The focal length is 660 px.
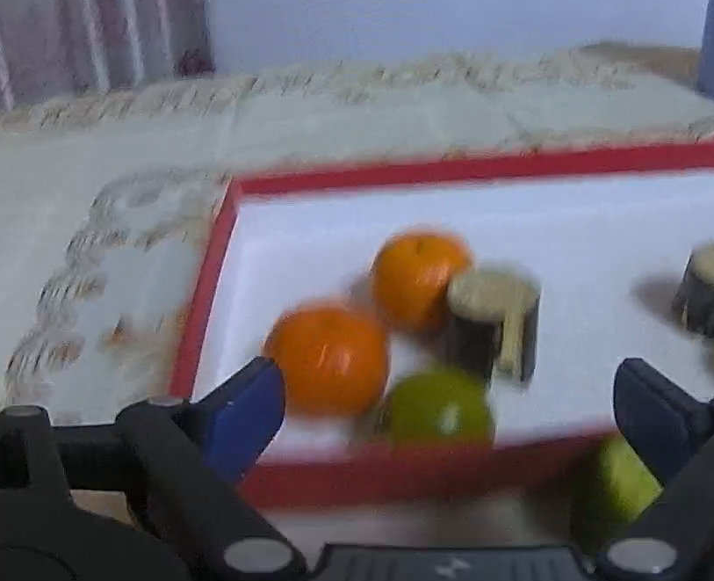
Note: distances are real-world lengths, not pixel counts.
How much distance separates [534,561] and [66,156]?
490 mm

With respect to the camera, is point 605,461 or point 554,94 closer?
point 605,461

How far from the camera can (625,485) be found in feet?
0.528

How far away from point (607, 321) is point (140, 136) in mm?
380

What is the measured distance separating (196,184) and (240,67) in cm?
96.6

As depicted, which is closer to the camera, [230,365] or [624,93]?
[230,365]

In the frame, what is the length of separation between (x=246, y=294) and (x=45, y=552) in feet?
0.786

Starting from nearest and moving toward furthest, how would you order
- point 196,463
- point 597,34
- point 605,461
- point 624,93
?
point 196,463, point 605,461, point 624,93, point 597,34

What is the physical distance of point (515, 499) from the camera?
0.196 meters

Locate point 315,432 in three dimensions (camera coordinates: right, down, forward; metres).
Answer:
(-0.015, 0.049, 0.225)

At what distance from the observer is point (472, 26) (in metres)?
1.099

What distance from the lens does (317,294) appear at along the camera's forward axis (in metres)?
0.295

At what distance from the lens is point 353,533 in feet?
0.629

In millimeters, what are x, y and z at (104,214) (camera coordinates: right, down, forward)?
(-157, -43, 382)

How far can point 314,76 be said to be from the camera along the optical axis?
0.578 meters

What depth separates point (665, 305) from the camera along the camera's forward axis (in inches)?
10.52

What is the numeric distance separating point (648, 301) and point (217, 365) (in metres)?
0.186

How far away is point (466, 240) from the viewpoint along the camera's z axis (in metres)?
0.322

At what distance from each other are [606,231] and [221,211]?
0.192 meters

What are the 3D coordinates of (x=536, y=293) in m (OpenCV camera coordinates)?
(0.063, 0.001, 0.227)

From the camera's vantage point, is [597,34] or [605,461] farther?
[597,34]

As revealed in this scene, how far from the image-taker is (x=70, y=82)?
1007 millimetres

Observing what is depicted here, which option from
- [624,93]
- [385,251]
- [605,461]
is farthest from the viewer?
[624,93]
